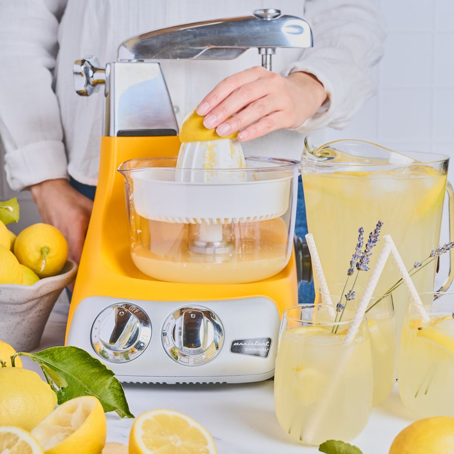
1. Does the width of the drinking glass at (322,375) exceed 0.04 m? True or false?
True.
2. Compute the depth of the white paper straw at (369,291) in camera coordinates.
0.75 m.
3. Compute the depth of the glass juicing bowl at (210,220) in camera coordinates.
0.87 m.
